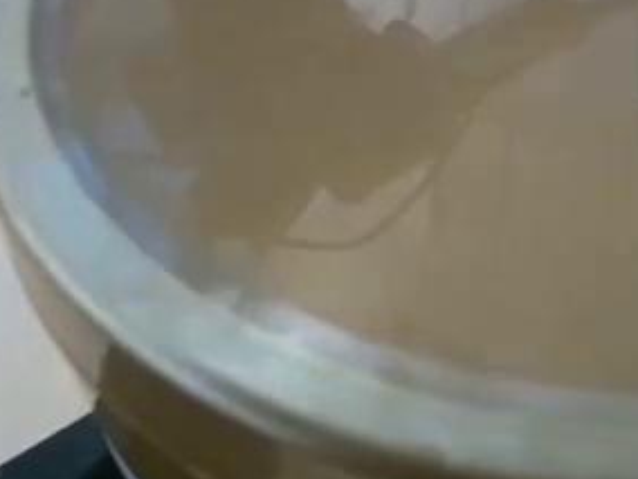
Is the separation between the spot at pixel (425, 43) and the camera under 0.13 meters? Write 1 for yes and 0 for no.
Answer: 1
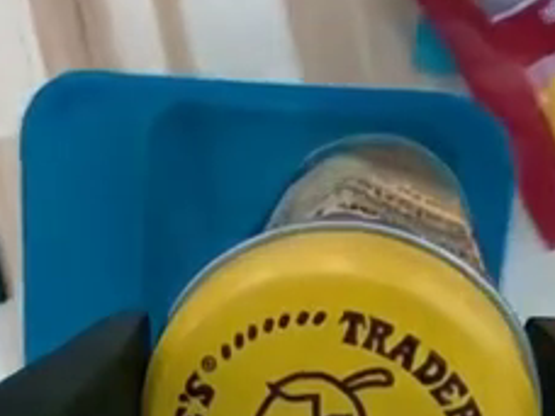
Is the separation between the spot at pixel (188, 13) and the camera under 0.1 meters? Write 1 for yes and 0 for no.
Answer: 0
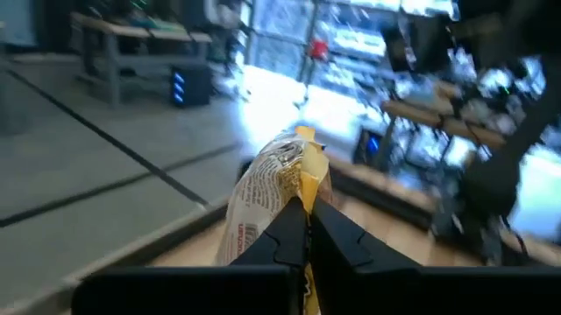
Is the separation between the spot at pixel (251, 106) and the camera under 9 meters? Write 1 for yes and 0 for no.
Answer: 1
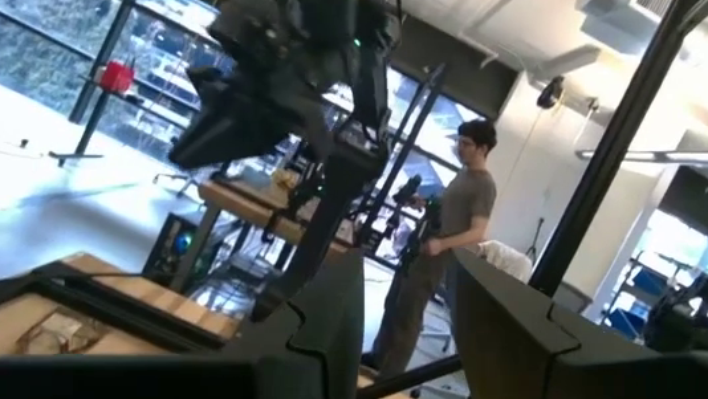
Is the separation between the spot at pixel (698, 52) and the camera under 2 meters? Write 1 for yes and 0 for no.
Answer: 0
